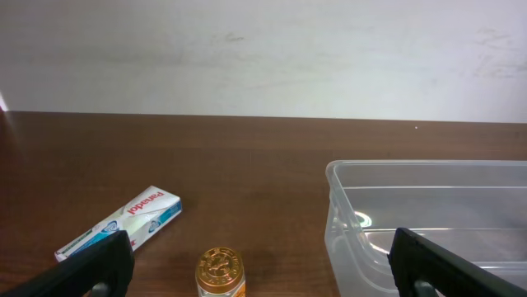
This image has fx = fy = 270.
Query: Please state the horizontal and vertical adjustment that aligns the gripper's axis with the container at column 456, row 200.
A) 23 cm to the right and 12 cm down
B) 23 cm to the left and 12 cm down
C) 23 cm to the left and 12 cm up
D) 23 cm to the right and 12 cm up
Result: A
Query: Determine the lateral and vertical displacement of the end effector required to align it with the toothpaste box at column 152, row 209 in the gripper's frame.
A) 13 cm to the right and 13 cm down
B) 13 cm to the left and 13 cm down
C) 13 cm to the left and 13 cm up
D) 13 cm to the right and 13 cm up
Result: B
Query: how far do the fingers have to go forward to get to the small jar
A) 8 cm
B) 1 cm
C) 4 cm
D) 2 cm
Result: A
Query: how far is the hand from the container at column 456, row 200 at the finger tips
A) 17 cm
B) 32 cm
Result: B
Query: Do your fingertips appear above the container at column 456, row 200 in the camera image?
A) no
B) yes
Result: A
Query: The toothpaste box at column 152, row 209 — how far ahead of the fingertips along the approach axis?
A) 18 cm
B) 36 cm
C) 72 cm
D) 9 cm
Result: A
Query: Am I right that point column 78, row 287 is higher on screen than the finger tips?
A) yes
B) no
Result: B
